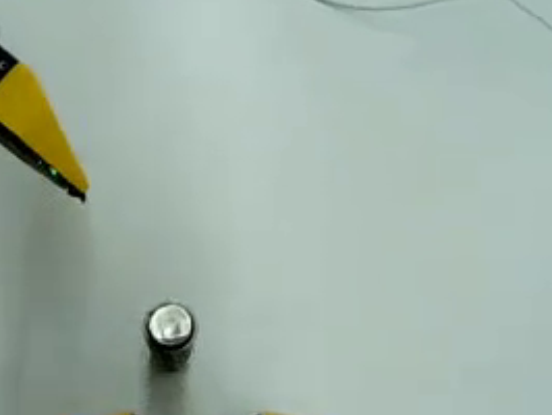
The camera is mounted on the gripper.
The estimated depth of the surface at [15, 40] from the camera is 221 mm.
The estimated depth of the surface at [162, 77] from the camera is 225 mm.
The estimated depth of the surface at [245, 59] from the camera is 241 mm.
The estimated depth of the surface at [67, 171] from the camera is 130 mm.
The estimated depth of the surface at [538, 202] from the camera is 241 mm.
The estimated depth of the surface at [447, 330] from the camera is 191 mm.
